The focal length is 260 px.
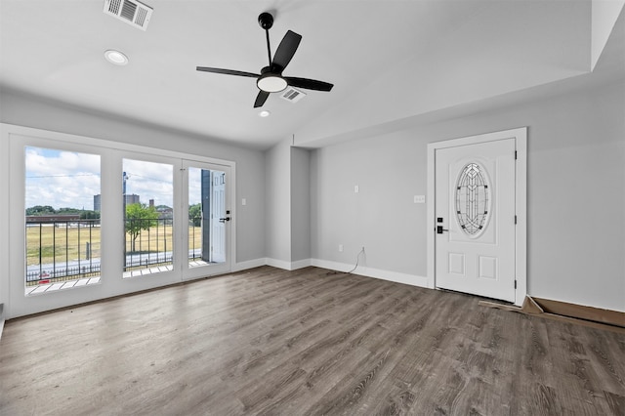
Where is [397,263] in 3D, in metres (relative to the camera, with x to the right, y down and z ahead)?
(1.42, 0.92, 4.41)

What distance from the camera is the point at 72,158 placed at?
3443 millimetres

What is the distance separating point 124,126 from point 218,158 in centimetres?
151

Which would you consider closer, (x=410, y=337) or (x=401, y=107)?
(x=410, y=337)

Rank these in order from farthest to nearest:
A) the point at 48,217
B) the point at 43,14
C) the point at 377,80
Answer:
the point at 377,80, the point at 48,217, the point at 43,14

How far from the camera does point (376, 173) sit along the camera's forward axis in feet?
15.3

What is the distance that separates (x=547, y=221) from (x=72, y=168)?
5976 millimetres

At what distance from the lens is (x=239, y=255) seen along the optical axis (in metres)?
5.31

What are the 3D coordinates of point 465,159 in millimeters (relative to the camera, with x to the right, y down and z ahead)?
(2161, -683, 3740)

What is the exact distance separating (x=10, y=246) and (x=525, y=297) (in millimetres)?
6028

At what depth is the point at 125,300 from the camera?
3576mm

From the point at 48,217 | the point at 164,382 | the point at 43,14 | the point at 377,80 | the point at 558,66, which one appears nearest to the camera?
the point at 164,382

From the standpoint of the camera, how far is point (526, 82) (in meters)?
2.87

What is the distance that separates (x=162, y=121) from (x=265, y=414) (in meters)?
4.03

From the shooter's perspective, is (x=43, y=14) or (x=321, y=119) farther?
(x=321, y=119)

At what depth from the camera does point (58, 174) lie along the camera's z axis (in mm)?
3332

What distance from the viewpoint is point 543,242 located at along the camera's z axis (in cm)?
319

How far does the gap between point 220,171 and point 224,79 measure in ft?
6.57

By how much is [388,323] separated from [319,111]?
11.6 feet

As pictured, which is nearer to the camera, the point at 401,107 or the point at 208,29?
the point at 208,29

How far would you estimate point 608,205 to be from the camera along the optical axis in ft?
9.30

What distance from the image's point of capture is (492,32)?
121 inches

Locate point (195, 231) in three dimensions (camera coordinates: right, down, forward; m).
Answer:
(-2.06, 0.42, 4.66)
